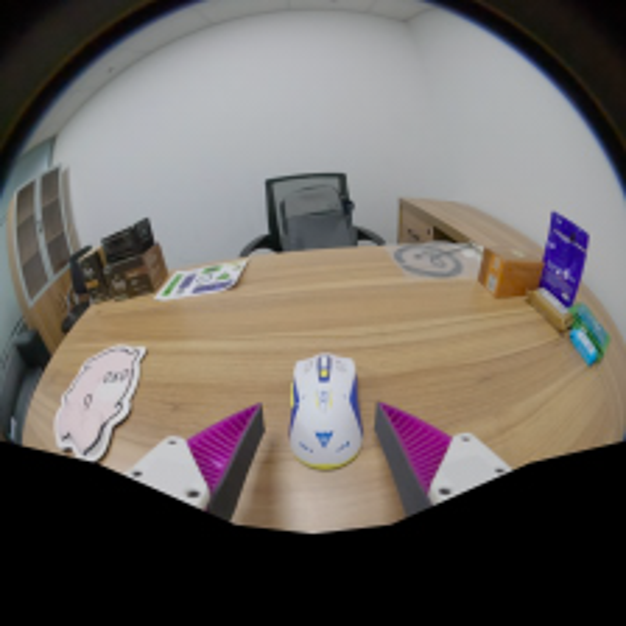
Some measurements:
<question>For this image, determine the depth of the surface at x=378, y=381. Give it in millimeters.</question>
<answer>249 mm</answer>
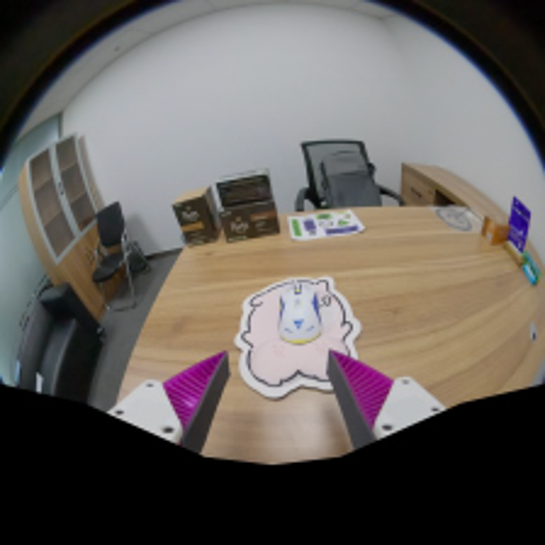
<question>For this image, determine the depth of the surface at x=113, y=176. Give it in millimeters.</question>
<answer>1539 mm</answer>
